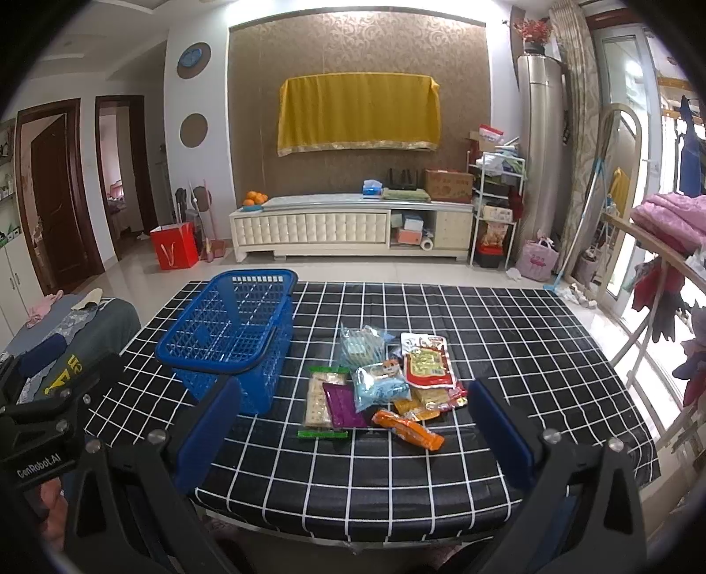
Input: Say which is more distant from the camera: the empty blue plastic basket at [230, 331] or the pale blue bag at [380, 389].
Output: The empty blue plastic basket.
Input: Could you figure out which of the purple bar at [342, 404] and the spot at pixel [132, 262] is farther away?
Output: The spot at pixel [132, 262].
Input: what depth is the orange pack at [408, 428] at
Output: Approximately 32 centimeters.
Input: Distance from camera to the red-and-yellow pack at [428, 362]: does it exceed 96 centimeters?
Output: No.
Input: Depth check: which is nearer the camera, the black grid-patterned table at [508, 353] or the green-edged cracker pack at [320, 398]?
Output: The green-edged cracker pack.
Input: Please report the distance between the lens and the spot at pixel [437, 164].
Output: Approximately 176 centimeters.
